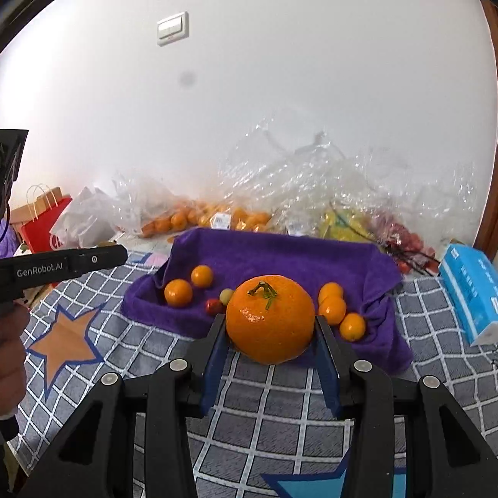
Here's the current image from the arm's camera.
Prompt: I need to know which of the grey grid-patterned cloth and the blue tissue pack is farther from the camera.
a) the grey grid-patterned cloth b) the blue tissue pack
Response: b

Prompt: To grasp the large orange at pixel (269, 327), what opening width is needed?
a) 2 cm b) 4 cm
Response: b

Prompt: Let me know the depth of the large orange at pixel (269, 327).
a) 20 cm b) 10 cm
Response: b

